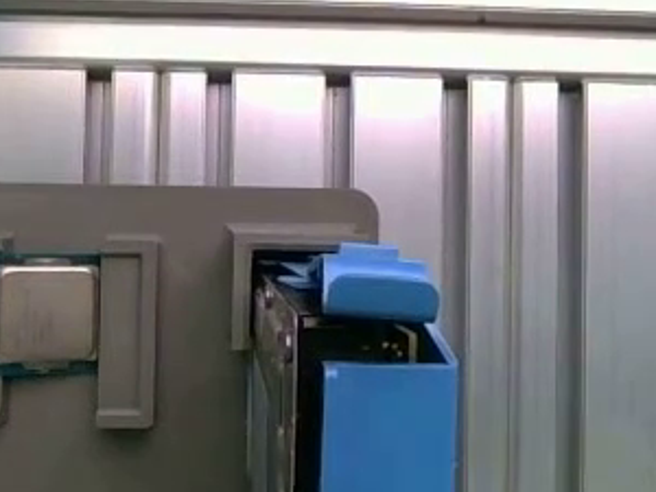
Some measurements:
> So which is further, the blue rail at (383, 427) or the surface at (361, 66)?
The surface at (361, 66).
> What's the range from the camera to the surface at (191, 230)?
28 cm.
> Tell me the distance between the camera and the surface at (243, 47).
29 cm.
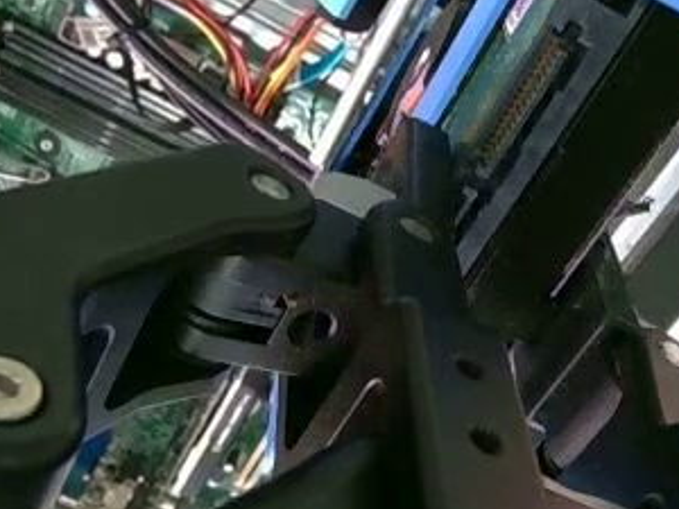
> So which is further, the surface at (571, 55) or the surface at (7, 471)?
The surface at (571, 55).
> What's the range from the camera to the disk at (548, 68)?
13 cm.
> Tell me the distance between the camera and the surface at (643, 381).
11 cm.
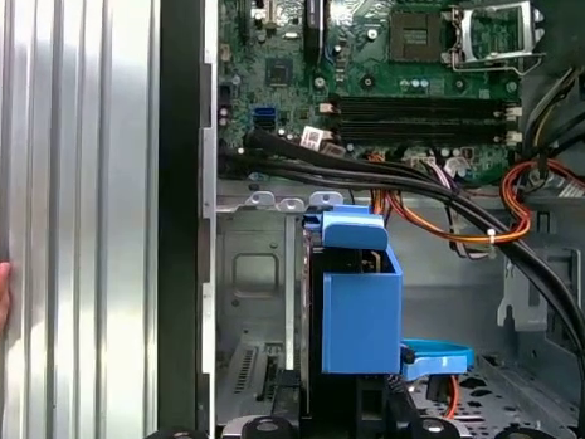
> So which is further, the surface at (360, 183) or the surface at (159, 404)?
The surface at (360, 183).
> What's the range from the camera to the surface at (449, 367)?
23 cm.
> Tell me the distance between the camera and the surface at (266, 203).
26 cm.
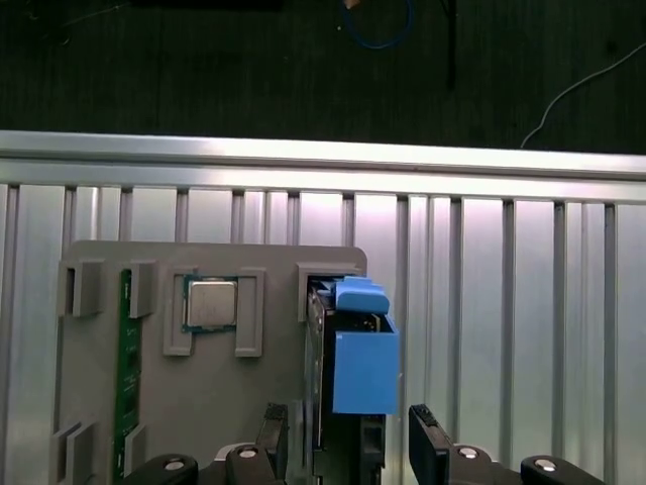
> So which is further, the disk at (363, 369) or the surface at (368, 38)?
The surface at (368, 38).
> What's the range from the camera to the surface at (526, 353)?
29 cm.
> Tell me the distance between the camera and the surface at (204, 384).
27 cm.
